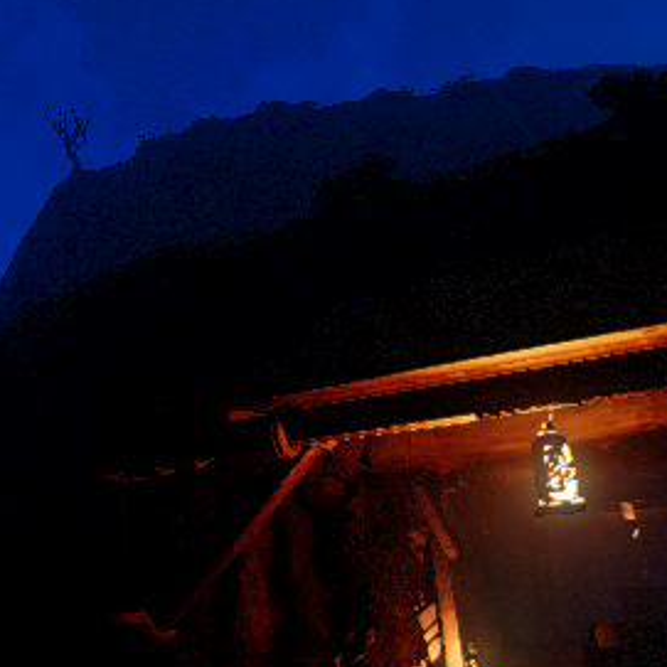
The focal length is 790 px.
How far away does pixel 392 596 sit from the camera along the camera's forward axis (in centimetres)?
864

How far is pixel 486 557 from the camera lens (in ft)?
52.2

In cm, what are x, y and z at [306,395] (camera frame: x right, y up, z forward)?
(-18, -40, 493)

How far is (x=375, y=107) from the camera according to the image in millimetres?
39633

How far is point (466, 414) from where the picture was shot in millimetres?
4143

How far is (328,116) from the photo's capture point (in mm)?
38973

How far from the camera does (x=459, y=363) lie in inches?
175

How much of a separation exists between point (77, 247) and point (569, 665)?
1135 inches

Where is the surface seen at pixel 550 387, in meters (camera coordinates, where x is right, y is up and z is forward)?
(1.05, -0.28, 4.02)

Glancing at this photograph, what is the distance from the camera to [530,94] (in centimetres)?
4141

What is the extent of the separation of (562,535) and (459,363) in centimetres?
2303

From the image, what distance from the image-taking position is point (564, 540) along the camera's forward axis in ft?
83.0

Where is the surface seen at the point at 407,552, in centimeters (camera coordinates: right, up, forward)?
(81, -244, 866)

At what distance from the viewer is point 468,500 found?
1633cm

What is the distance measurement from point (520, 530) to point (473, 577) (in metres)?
5.28
